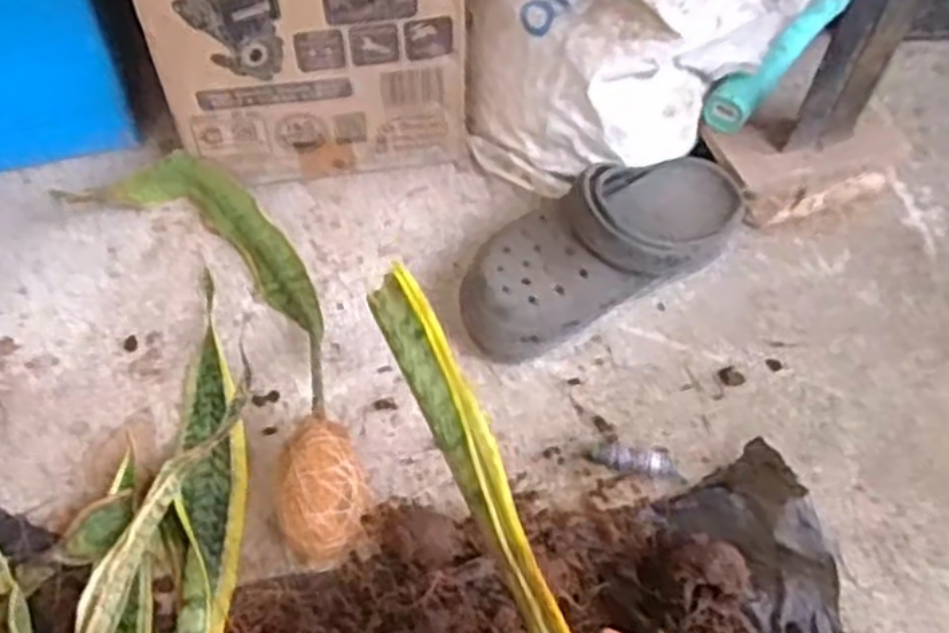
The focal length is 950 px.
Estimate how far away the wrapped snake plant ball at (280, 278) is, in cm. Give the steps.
Opposite edges: (117, 179), (356, 541)
Physical span across the line of sight ≈ 33.1 cm
Apparent span = √((356 − 117)² + (541 − 179)²) = 434 px
Depth = focal length × physical span ÷ apparent span = 950 × 33.1 ÷ 434 = 72.5 cm
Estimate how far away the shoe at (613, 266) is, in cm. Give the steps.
Opposite edges: (460, 318), (728, 174)
Physical span across the line of sight ≈ 23.2 cm
Apparent span = √((728 − 460)² + (318 − 174)²) = 304 px
Depth = focal length × physical span ÷ apparent span = 950 × 23.2 ÷ 304 = 72.5 cm
